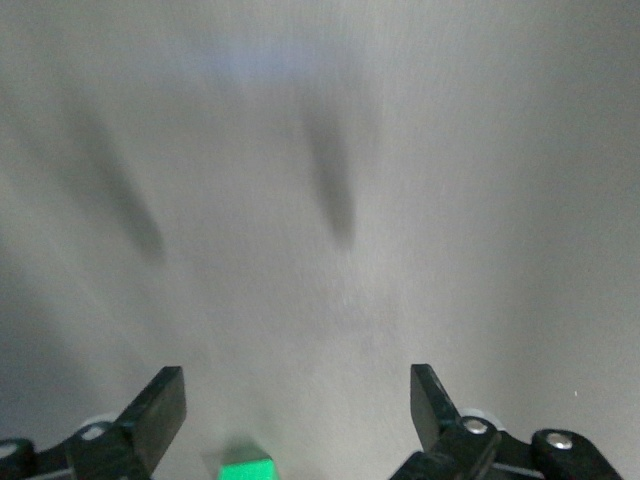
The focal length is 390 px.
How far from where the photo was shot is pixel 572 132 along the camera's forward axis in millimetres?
174

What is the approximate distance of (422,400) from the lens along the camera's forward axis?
0.132 m

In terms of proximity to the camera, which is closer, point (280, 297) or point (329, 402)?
point (280, 297)

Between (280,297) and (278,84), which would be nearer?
(278,84)

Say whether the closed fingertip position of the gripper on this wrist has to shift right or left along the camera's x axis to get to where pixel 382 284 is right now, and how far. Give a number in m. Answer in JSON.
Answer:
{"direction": "right", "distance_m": 0.041}

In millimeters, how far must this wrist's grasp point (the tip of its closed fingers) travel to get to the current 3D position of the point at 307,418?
90

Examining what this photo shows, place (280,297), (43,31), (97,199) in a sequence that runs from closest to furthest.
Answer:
1. (43,31)
2. (97,199)
3. (280,297)

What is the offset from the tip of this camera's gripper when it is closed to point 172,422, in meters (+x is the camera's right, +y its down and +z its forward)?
(-0.044, 0.002, -0.025)

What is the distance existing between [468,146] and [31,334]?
23.4 centimetres

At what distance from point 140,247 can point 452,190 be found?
0.488 feet

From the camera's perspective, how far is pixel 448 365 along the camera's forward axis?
23.1 centimetres

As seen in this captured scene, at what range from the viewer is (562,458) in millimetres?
91

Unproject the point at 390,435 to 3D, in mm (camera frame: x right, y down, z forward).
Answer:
(45, 126, 255)

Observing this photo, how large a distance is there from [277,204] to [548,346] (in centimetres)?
18.4

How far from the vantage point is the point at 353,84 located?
0.158 metres

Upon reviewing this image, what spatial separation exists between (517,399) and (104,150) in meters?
0.274

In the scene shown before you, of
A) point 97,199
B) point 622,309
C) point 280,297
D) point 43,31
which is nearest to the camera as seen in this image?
point 43,31

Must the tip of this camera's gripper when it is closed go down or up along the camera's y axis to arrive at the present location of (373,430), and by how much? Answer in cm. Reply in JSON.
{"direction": "down", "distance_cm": 5.9}

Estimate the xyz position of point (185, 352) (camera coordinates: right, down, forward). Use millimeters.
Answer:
(-75, 59, 210)

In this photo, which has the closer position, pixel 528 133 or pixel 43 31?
pixel 43 31

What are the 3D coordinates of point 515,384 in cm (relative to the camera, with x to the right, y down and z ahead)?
(12.2, 8.9, 24.4)

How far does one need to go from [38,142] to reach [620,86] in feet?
0.811

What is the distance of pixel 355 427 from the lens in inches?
9.78

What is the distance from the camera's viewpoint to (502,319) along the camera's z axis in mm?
219

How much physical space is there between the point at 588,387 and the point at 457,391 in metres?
0.090

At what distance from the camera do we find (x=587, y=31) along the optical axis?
6.15 inches

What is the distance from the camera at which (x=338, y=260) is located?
0.633 feet
